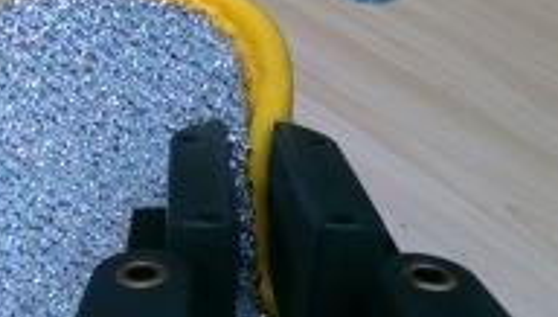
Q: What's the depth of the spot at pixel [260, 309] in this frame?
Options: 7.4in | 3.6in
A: 3.6in
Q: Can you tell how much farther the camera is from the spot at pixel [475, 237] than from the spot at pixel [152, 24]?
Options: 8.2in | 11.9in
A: 8.2in
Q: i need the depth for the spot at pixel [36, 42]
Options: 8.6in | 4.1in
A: 4.1in
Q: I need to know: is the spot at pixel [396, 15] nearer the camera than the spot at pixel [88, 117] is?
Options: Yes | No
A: No
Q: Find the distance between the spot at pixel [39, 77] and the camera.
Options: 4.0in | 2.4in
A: 4.0in
